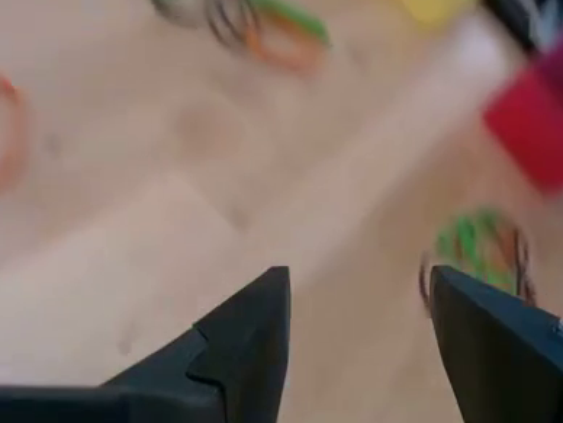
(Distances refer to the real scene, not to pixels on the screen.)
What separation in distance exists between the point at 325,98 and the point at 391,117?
6.5cm

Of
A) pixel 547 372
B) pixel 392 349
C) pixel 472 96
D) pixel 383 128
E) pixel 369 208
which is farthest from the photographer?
pixel 472 96

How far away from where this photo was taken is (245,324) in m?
0.075

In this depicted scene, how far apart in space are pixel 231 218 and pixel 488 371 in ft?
0.658

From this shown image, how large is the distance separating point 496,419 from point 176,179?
0.702 feet

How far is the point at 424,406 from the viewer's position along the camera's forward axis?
0.883ft

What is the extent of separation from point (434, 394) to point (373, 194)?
13.7 cm

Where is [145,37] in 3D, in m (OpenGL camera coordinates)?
(-0.083, 0.107, -0.295)

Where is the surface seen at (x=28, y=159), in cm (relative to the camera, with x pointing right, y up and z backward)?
(-11.8, 2.4, -22.8)

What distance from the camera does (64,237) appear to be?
0.219 m

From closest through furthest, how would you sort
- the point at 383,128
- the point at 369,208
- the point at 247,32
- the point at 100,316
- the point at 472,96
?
the point at 100,316
the point at 369,208
the point at 247,32
the point at 383,128
the point at 472,96

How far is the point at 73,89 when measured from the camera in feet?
0.838

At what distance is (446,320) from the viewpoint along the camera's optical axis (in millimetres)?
94

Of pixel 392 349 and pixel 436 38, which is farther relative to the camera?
pixel 436 38

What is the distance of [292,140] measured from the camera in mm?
316

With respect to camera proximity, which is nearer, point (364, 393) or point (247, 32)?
point (364, 393)

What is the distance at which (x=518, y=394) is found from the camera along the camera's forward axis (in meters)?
0.067

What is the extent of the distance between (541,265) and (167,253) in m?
0.325

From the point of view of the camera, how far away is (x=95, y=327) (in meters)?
0.208

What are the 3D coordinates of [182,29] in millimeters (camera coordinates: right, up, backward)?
(-65, 119, -313)

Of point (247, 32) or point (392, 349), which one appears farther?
point (247, 32)

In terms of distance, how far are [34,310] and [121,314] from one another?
0.112 ft

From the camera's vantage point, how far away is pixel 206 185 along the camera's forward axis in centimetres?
26.8
